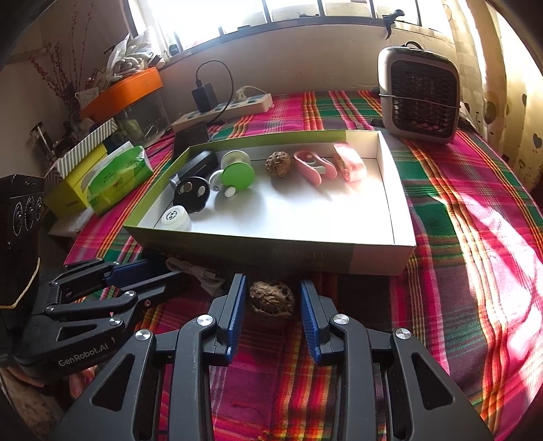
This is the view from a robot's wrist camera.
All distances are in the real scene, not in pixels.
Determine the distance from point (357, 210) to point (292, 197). Roughly 2.4 inches.
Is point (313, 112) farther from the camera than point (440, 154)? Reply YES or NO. YES
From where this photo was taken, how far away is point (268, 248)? Roughly 5.1 inches.
